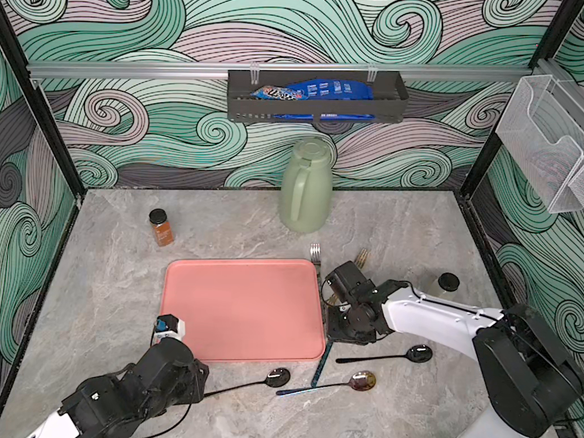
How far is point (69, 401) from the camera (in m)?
0.53
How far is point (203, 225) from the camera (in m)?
1.16
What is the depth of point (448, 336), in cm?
55.3
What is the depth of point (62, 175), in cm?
119.5
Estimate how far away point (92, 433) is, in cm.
50.1
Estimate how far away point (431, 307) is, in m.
0.59
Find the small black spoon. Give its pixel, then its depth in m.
(418, 354), 0.873 m
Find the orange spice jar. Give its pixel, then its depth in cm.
(163, 233), 106.3 cm
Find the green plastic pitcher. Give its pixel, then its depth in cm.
(307, 188), 97.7 cm
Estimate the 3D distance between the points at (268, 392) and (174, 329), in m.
0.28
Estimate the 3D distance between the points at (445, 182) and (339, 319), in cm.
68.5
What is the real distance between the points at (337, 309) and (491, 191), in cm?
65.8
